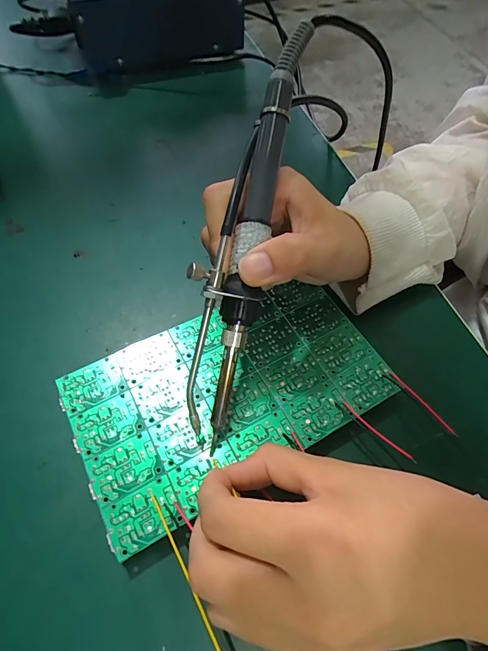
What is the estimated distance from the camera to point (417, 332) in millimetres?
263

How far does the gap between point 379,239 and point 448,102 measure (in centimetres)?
180.8

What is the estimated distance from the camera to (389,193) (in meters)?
0.26

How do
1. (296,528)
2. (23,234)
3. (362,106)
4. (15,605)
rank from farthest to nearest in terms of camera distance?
1. (362,106)
2. (23,234)
3. (15,605)
4. (296,528)

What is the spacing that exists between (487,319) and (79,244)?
32.4 cm

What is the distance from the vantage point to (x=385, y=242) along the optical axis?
0.756ft

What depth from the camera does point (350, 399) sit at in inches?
8.51

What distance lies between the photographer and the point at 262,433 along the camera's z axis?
20.5 centimetres

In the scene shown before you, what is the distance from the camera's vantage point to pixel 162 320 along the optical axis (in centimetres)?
26.0

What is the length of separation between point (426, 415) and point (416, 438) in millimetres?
17

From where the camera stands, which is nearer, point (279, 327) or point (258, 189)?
point (258, 189)

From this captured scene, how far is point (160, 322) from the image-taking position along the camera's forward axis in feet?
0.85

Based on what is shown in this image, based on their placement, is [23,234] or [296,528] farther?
[23,234]

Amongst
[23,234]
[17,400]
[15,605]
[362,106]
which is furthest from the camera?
[362,106]

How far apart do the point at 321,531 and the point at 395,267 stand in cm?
17.3

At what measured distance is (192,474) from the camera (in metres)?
0.19

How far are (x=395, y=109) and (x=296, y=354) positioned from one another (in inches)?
69.11

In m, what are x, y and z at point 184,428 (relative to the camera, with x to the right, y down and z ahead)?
(-0.033, 0.056, 0.205)

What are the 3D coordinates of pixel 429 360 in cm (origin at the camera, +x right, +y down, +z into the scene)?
(12.5, 2.4, 25.4)

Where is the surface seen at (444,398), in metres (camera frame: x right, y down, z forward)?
(0.127, 0.046, 0.238)

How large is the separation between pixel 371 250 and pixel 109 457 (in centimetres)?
18.7

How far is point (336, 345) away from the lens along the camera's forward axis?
0.23 m

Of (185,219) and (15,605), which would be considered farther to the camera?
(185,219)
